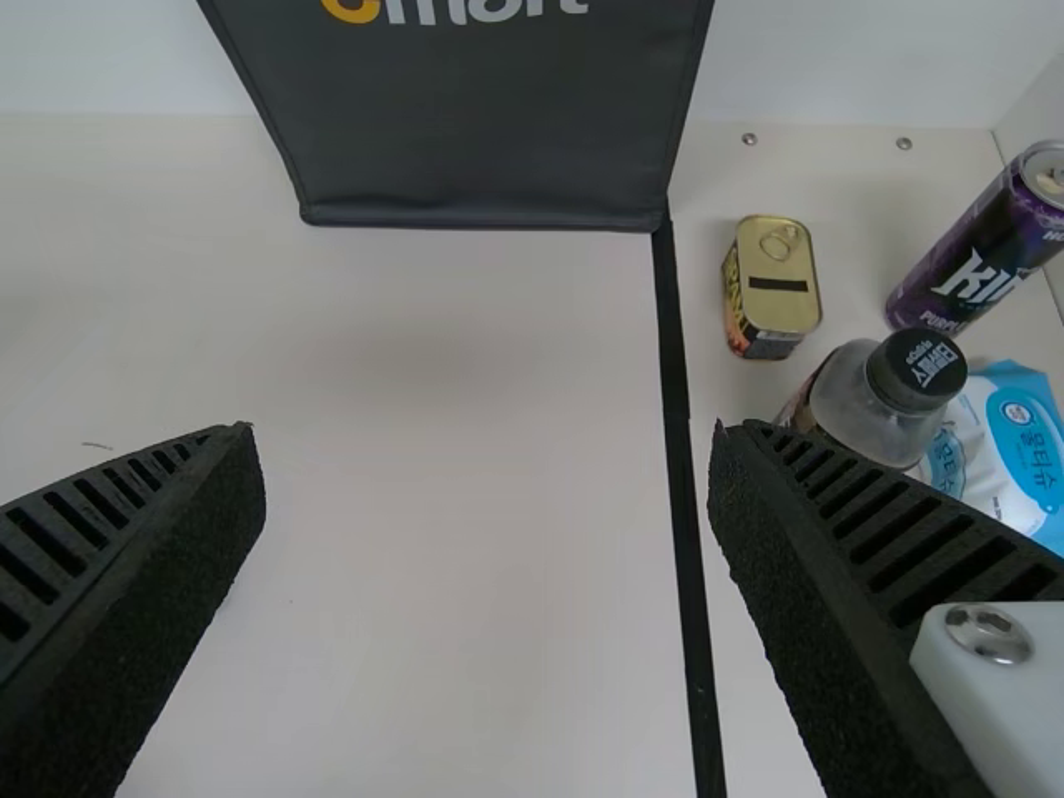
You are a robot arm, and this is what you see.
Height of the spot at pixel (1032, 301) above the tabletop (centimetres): 0
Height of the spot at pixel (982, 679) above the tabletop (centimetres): 38
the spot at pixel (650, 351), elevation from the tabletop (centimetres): 0
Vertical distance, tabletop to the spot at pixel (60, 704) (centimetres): 37
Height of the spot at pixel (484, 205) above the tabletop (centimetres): 2
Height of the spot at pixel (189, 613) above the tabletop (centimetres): 34
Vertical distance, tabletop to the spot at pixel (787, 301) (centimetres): 5
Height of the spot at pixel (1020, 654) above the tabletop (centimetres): 37
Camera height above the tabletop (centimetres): 44
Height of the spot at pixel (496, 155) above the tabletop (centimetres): 7
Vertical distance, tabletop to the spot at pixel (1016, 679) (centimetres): 38
